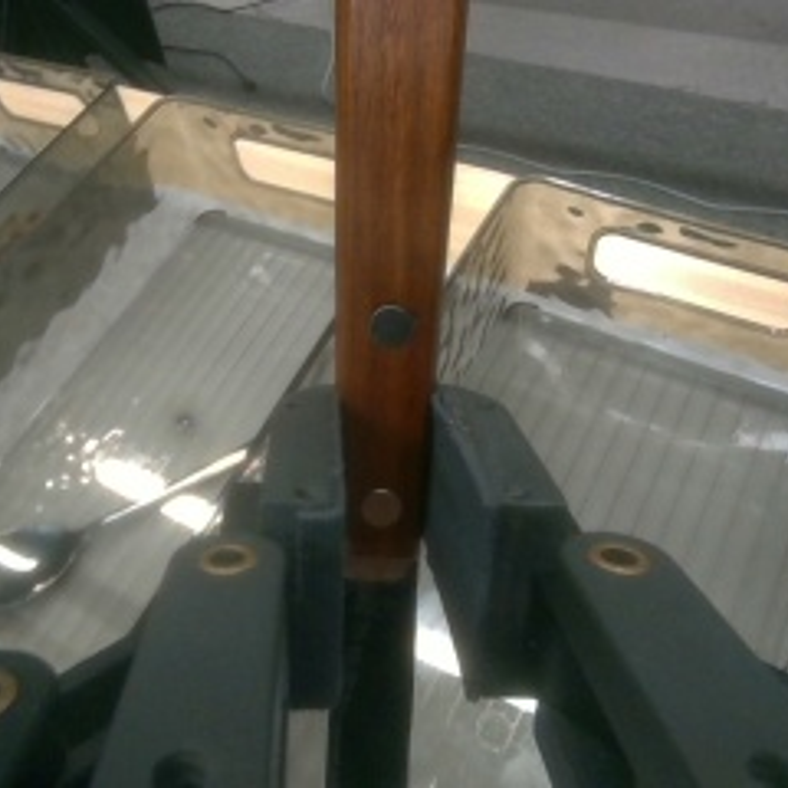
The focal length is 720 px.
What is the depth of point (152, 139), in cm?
36.5
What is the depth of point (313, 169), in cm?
35.0
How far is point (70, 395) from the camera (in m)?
0.359
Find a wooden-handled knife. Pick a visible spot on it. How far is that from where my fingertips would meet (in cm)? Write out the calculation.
Where the fingertips would meet: pixel (377, 435), depth ≈ 11.2 cm
Wooden-handled knife: pixel (398, 247), depth ≈ 8.0 cm
Forward = object depth - fingertip depth = 8.0 - 11.2 = -3.2 cm
Right of the fingertips ≈ 0.0 cm
Down from the fingertips ≈ -2.3 cm
Total distance = sqrt(forward^2 + right^2 + down^2) = sqrt((-3.2)^2 + 0.0^2 + (-2.3)^2) = 3.9 cm
